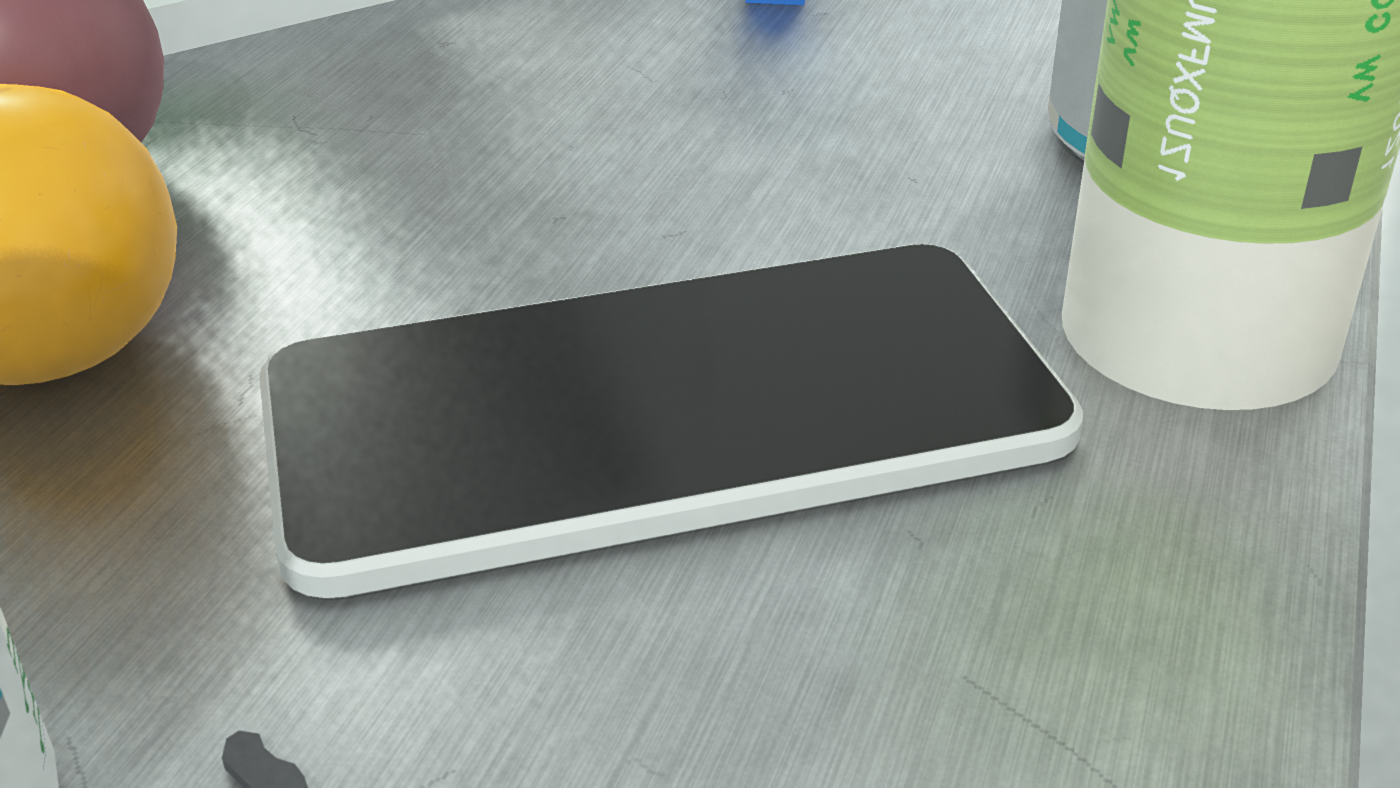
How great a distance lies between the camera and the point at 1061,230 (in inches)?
15.25

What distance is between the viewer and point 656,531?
29.5 cm

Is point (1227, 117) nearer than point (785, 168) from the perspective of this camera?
Yes

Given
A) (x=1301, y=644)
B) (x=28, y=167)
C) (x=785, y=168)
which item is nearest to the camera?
(x=1301, y=644)

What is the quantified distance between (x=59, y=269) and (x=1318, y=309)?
0.817ft

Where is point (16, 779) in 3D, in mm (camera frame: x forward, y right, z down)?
(224, -97, 55)

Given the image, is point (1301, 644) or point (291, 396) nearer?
point (1301, 644)

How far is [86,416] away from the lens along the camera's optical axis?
13.00 inches

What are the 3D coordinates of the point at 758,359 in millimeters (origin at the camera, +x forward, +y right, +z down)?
(330, 12, -7)

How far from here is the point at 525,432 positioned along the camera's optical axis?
311mm

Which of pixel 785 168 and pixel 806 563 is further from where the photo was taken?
pixel 785 168

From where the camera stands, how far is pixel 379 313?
36.1 centimetres

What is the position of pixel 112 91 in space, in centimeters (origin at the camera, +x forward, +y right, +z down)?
(37.8, -14.1, -7.2)

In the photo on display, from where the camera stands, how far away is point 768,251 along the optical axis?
0.381m

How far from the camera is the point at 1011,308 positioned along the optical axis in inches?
14.15

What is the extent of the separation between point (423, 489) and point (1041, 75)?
0.248m

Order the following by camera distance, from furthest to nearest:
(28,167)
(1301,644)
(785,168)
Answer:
(785,168)
(28,167)
(1301,644)

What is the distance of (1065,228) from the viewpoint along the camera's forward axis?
1.273 feet

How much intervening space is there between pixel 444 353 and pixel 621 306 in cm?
4.1

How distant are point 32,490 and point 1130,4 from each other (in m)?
0.232

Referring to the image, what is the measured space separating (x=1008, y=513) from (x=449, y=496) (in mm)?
106

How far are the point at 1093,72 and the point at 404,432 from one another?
19.9 cm

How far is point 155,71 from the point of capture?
39.3 centimetres
